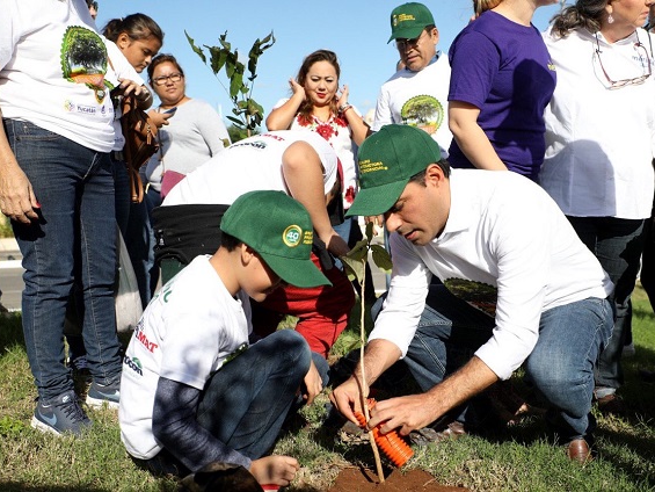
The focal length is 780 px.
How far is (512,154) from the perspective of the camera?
3.80 meters

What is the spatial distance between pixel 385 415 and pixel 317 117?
3.44 m

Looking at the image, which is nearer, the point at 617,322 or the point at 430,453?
the point at 430,453

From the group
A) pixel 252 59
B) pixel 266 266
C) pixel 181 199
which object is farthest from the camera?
pixel 252 59

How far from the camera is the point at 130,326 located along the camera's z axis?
4251 millimetres

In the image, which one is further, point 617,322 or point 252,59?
point 252,59

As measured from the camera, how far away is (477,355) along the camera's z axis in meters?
2.95

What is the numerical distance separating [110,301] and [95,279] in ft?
0.55

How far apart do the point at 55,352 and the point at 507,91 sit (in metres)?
2.41

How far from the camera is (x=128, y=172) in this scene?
14.6 feet

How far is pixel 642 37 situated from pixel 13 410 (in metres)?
3.76

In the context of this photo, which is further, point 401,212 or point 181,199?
point 181,199

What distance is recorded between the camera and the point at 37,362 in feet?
11.5

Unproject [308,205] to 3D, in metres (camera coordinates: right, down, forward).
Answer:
(-0.08, -0.18, 3.54)

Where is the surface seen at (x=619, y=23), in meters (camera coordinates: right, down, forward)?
(1.46, -1.11, 3.90)

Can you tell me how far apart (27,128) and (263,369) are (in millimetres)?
1466

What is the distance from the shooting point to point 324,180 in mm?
3692

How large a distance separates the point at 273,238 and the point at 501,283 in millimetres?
901

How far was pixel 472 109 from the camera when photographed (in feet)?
11.7

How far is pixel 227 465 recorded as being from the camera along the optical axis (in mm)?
2350

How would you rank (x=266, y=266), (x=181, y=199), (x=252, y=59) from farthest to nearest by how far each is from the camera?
(x=252, y=59) > (x=181, y=199) > (x=266, y=266)

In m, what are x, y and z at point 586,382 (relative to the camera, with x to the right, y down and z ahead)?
(1.04, 0.55, 3.14)

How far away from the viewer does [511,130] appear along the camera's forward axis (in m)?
3.78
